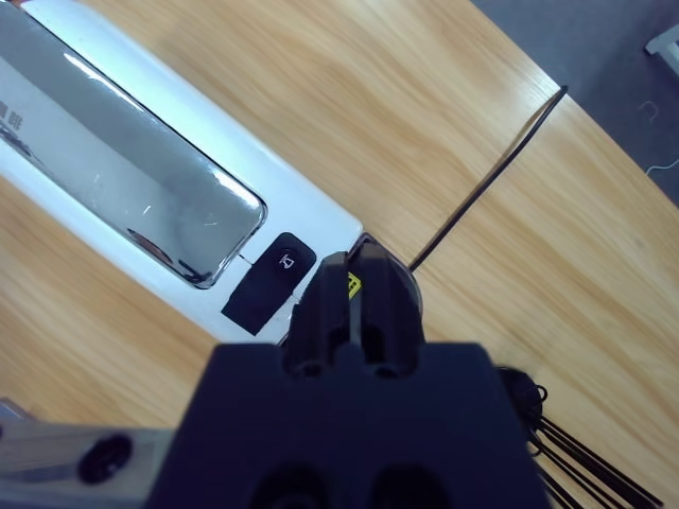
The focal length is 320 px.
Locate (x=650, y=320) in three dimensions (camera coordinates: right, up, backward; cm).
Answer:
(39.9, -6.7, -40.7)

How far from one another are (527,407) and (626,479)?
207 millimetres

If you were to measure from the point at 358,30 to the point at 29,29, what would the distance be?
1.042 feet

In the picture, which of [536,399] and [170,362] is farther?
[536,399]

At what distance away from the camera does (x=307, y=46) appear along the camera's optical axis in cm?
35.1

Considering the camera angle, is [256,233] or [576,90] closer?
[256,233]

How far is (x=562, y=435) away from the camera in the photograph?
40.3 cm

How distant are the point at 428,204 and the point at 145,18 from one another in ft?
1.223

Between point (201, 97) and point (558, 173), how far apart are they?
0.402 m

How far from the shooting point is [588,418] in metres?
0.406

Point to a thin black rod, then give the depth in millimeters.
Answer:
(490, 178), 375 millimeters

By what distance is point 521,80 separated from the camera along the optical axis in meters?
0.374

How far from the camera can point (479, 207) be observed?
37.8cm

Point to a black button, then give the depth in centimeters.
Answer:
[288,259], 14.2 centimeters

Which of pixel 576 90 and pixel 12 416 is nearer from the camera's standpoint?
pixel 12 416

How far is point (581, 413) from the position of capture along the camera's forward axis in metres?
0.405

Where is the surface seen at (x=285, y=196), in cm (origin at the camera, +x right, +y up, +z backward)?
(-3.0, 3.5, -14.9)

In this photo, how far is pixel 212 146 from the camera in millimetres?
145

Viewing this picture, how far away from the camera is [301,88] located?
35.3 cm
